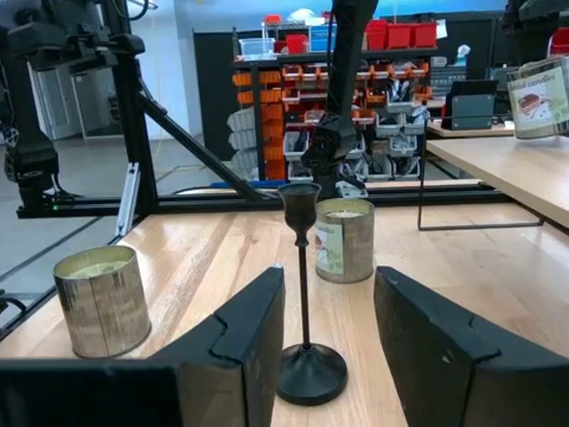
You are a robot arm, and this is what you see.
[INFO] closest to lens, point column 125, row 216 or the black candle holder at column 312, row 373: The black candle holder at column 312, row 373
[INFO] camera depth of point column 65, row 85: 4.7 m
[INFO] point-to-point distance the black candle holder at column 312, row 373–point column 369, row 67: 2.2 m
